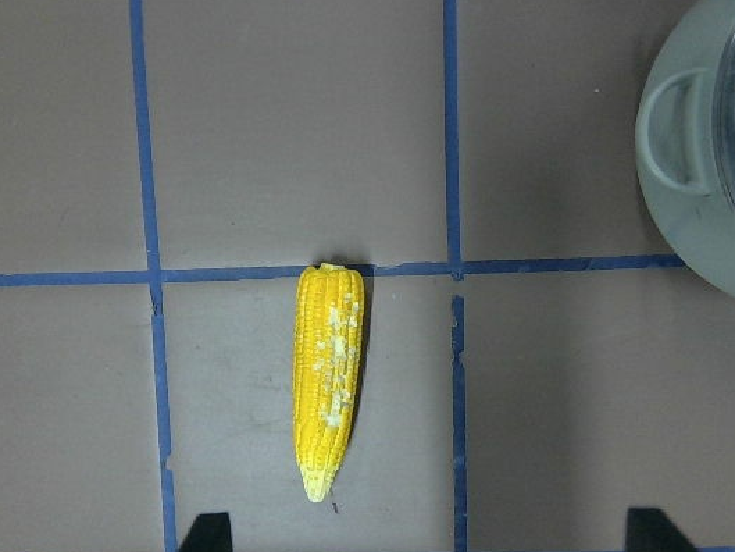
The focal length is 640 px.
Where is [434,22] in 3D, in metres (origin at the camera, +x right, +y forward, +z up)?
(0.050, 0.490, 0.190)

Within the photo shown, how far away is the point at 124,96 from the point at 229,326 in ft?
0.640

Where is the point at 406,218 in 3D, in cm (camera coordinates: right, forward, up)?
(3.0, 50.1, 4.4)

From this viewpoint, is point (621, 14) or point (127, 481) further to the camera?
point (127, 481)

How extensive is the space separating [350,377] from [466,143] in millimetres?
198

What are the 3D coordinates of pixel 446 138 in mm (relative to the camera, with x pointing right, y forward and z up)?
(61, 496, 105)

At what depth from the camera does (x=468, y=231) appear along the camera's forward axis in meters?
0.500

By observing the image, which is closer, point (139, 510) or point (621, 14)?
point (621, 14)

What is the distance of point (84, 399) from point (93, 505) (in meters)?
0.089

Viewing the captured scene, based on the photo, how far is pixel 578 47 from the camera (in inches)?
19.17

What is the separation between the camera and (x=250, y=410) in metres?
0.518

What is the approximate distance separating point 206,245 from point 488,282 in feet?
0.733

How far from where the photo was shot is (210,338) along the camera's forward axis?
1.689ft

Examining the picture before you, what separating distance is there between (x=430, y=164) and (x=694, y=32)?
195 millimetres

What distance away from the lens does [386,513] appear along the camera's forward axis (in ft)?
1.702

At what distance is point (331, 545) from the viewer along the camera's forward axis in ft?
1.715

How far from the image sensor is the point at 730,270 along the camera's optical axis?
1.358 ft

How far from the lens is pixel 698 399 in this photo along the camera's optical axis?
50.2cm

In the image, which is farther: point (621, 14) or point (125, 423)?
point (125, 423)

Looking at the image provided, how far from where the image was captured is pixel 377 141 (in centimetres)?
49.8

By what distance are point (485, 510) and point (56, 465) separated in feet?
1.159
